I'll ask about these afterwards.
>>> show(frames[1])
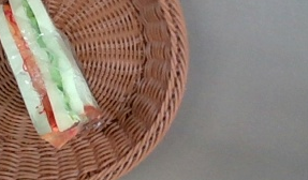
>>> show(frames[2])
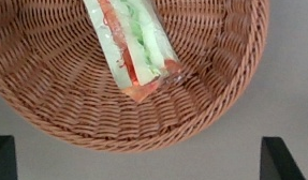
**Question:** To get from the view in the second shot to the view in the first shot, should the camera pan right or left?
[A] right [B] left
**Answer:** A

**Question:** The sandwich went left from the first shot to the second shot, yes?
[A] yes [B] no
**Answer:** B

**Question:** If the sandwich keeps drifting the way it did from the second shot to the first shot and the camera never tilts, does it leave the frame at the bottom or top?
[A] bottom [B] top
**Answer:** A

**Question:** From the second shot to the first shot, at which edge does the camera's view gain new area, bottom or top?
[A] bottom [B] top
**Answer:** B

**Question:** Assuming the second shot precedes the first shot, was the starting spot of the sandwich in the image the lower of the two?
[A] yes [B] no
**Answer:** B

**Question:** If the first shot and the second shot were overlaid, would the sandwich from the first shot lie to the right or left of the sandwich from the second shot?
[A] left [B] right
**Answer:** A

